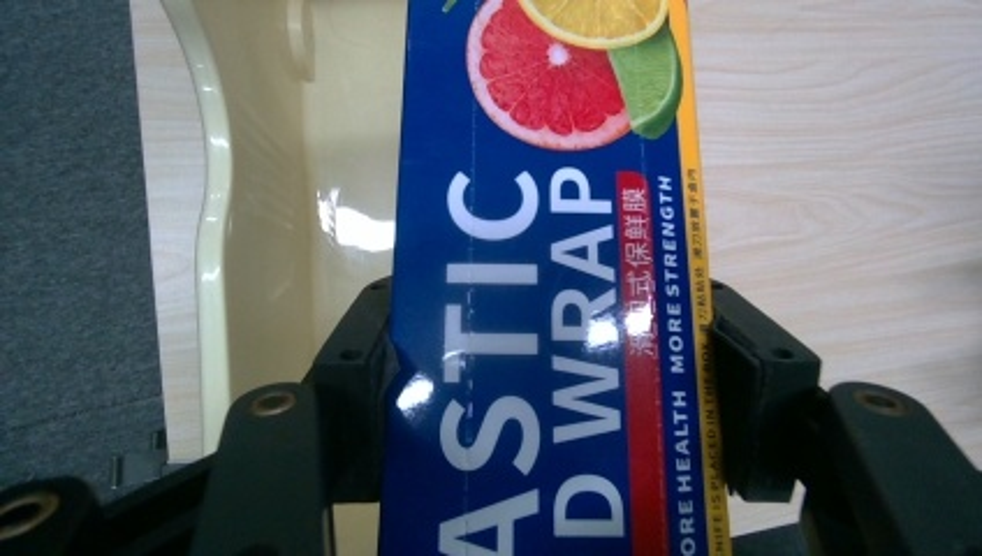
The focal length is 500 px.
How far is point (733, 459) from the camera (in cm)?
8.0
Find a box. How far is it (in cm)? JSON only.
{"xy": [554, 443], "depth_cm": 7.9}
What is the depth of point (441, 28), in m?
0.09
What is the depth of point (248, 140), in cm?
22.7
